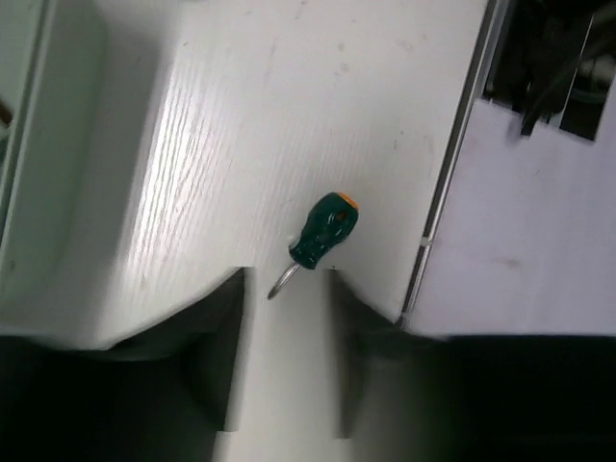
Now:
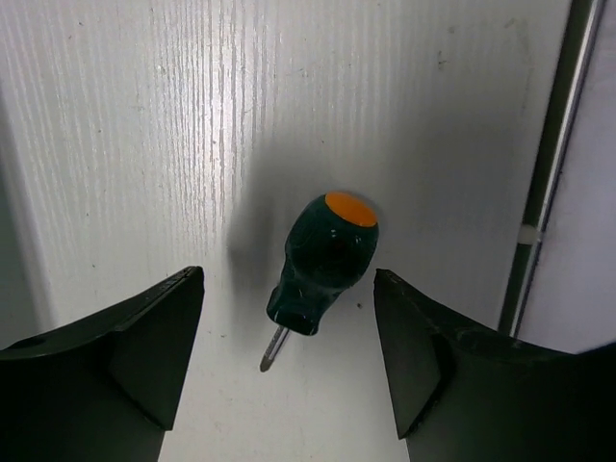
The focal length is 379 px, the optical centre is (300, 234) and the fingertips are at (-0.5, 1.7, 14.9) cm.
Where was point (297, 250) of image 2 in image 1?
[319, 214]
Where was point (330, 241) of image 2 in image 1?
[338, 211]
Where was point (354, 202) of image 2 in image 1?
[349, 198]
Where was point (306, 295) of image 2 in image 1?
[319, 240]
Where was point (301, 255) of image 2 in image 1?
[321, 217]
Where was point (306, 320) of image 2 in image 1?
[313, 257]
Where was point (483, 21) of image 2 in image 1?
[415, 132]
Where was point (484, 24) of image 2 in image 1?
[415, 133]
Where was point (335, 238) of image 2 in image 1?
[341, 210]
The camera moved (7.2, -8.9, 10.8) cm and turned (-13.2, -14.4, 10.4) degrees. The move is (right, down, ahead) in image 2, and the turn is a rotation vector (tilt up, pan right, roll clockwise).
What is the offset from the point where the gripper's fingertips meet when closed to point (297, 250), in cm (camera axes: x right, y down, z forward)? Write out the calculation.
In image 1: (319, 214)
Lens distortion: small
Corrected for the turn = (319, 214) rotated by (13.2, 14.4, -10.4) degrees = (408, 108)
Shift in y = 108 − 250 = -142 px
Pixels from centre = 108 − 234 = -126 px
Depth = (focal length × move down − pixels from centre × move ahead) / shift = (379 × (-8.9) − (-126) × 10.8) / (-142) = (-3373.1 − (-1360.8)) / (-142) = -2012.3 / (-142) = 14.2 cm
Right of the camera = (x − centre x) × depth / focal length = (297 − 300) × 14.2 / 379 = -0.1 cm
Down from the camera = (y − centre y) × depth / focal length = (250 − 234) × 14.2 / 379 = 0.6 cm
Offset = (right, down, depth) − fingertips = (-0.1, 0.6, 14.2) − (-0.5, 1.7, 14.9) = (0.4, -1.1, -0.7) cm
Between the fingers? maybe
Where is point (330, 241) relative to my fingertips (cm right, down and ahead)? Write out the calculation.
In image 1: (338, 211)
Lens distortion: small
Corrected for the turn = (338, 211) rotated by (13.2, 14.4, -10.4) degrees = (429, 100)
Shift in y = 100 − 241 = -141 px
Pixels from centre = 100 − 234 = -134 px
Depth = (focal length × move down − pixels from centre × move ahead) / shift = (379 × (-8.9) − (-134) × 10.8) / (-141) = (-3373.1 − (-1447.2)) / (-141) = -1925.9 / (-141) = 13.7 cm
Right of the camera = (x − centre x) × depth / focal length = (330 − 300) × 13.7 / 379 = 1.1 cm
Down from the camera = (y − centre y) × depth / focal length = (241 − 234) × 13.7 / 379 = 0.3 cm
Offset = (right, down, depth) − fingertips = (1.1, 0.3, 13.7) − (-0.5, 1.7, 14.9) = (1.6, -1.4, -1.2) cm
Between the fingers? no
